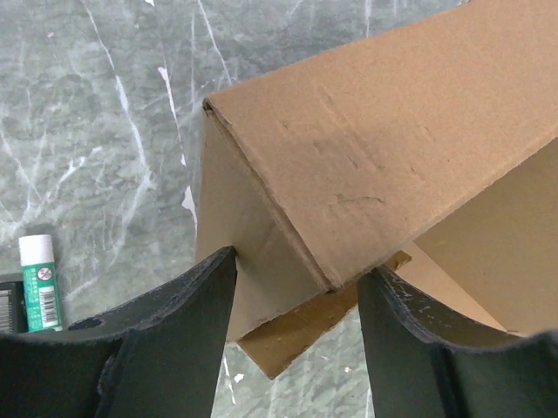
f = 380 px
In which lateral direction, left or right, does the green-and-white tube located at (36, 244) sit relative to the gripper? left
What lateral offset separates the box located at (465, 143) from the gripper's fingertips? right: 5.9 centimeters
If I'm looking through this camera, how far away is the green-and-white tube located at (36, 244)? around 26.9 centimeters
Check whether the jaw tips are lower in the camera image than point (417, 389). no
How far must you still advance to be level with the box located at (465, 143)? around 2.1 centimeters
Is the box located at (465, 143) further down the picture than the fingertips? no
